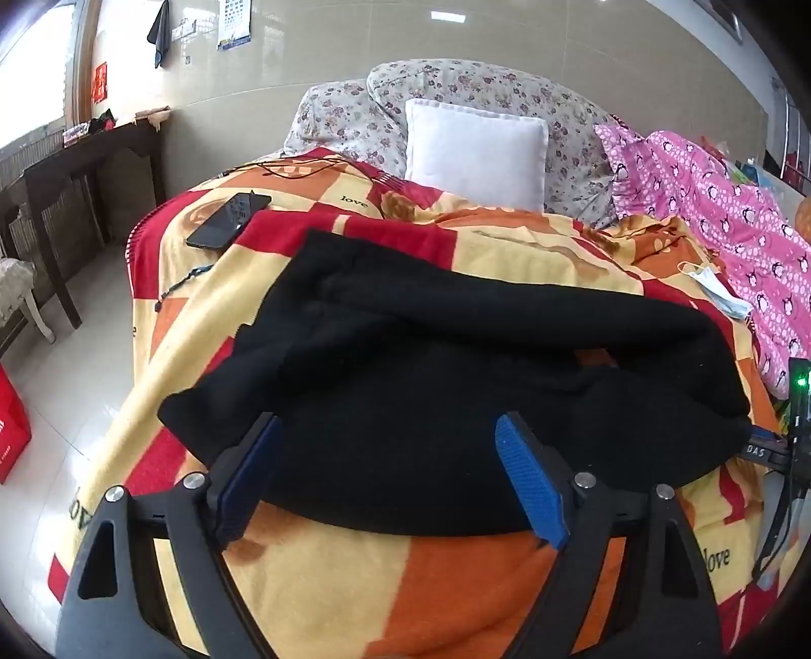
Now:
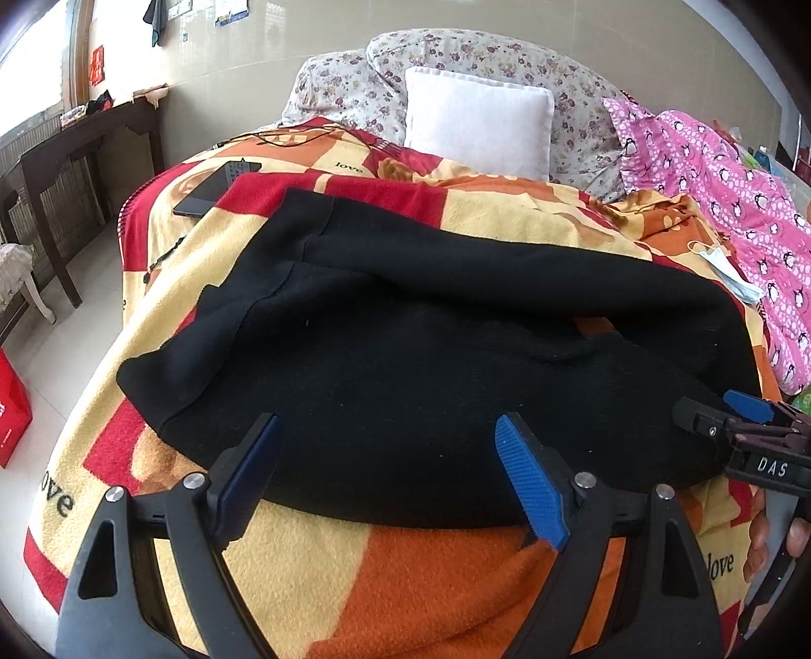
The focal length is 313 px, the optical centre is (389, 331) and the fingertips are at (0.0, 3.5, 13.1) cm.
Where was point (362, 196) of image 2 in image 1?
[379, 238]
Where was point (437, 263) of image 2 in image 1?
[453, 304]
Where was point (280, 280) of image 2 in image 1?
[310, 321]
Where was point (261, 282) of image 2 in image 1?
[291, 321]
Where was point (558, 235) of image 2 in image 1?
[558, 272]
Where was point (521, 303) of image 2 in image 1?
[528, 340]
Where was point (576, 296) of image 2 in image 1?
[575, 332]
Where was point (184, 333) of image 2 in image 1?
[221, 370]
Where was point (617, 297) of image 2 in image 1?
[613, 331]
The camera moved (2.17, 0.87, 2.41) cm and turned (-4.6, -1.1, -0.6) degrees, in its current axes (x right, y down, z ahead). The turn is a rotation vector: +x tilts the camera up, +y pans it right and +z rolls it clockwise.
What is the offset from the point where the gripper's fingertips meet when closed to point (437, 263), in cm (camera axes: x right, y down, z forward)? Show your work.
Match in image 1: (453, 304)
Lens distortion: small
With the camera's turn undone = (453, 304) rotated by (4.6, 1.1, 0.6) degrees = (460, 279)
Disparity in x = 460 - 437 = 23 px
Pixels from centre = 460 - 389 = 71 px
Depth = (focal length × move right - pixels from centre × move ahead) / disparity = (313 × 2.17 - 71 × 2.41) / 23 = (679.21 - 171.11) / 23 = 508.1 / 23 = 22.1 cm
Right of the camera ≈ 3.4 cm
Down from the camera ≈ -5.0 cm
From the fingertips = (right, down, depth) - fingertips = (3.4, -5.0, 22.1) - (0.0, 3.5, 13.1) = (3.4, -8.5, 9.0) cm
Would the fingertips close on that exact spot? no
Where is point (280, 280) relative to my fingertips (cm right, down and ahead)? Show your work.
Match in image 1: (310, 321)
Lens distortion: too large to triangulate
Estimated depth ≈ 21.0 cm
Right of the camera ≈ -7.7 cm
Down from the camera ≈ -3.6 cm
From the fingertips = (right, down, depth) - fingertips = (-7.7, -3.6, 21.0) - (0.0, 3.5, 13.1) = (-7.7, -7.1, 7.9) cm
Would the fingertips close on that exact spot? no
